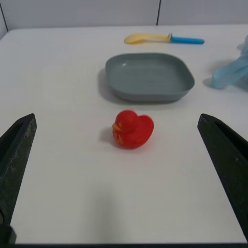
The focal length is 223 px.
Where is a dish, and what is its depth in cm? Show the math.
Pixel: (149, 76)
Edge pixels: (106, 77), (193, 77)
Size in the image = 193 - 106 = 87 px
Physical size ≈ 13.8 cm
Depth = focal length · physical size / size in the image = 223 · 13.8 / 87 = 35.4 cm
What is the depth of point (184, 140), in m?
0.272
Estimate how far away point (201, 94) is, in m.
0.346
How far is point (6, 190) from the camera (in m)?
0.083
